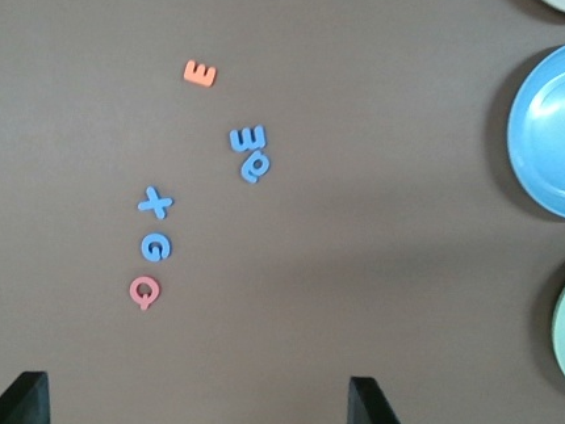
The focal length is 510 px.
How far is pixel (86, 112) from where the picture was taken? Pixel (86, 112) sits about 54.2 cm away.
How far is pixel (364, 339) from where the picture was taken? Pixel (364, 339) sits about 60.8 cm away.
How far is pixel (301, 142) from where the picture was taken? Pixel (301, 142) sits about 57.2 cm away.
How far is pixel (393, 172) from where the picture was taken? Pixel (393, 172) sits about 58.7 cm away.
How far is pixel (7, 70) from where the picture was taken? Pixel (7, 70) sits about 52.7 cm away.
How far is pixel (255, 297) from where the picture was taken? Pixel (255, 297) sits about 58.7 cm away.
